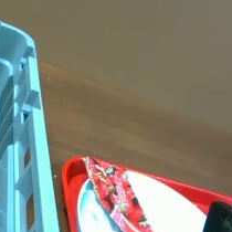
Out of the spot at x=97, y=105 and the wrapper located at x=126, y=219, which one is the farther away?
the spot at x=97, y=105
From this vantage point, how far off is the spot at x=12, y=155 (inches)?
about 11.3in
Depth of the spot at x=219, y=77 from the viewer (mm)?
about 711mm
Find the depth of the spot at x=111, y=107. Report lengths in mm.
about 607mm
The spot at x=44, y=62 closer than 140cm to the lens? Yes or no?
yes
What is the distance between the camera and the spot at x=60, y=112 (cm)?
about 50.7cm
